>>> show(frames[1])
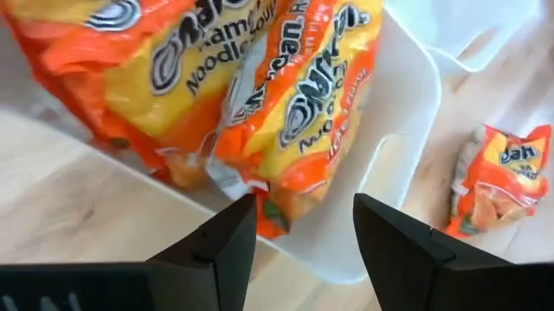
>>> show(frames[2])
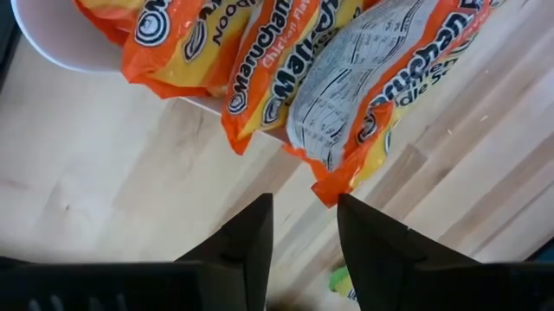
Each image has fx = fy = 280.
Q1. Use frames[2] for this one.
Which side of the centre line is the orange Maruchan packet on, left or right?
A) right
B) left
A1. A

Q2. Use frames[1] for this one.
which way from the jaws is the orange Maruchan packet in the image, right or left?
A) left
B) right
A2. B

